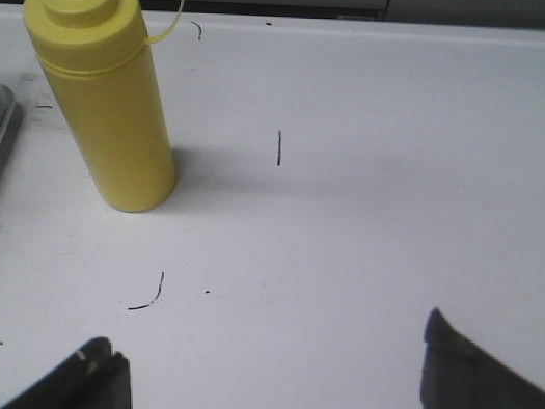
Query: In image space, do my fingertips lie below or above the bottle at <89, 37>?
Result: below
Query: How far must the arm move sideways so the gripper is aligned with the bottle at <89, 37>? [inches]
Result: 3.7 in left
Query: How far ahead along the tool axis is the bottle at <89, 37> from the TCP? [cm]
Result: about 18.2 cm
